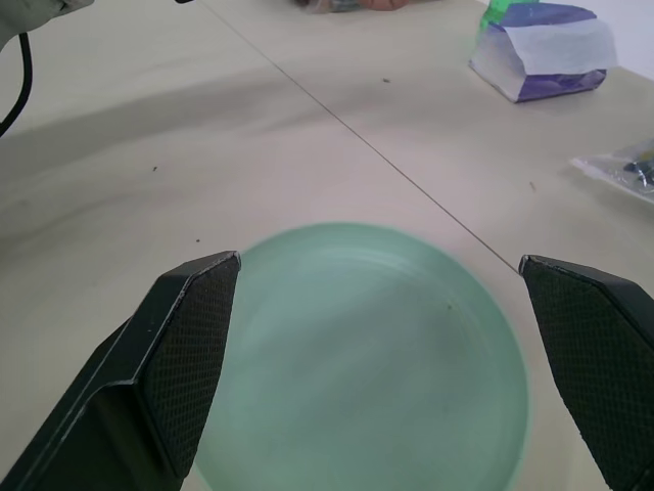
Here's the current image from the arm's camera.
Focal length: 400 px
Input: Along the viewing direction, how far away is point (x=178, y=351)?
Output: 6.7 cm
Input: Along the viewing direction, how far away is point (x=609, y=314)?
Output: 7.0 cm
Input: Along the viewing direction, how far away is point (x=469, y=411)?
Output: 22.5 cm
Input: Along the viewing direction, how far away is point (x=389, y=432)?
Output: 21.8 cm
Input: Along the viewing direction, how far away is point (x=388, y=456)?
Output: 21.0 cm
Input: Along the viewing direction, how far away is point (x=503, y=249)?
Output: 32.1 cm
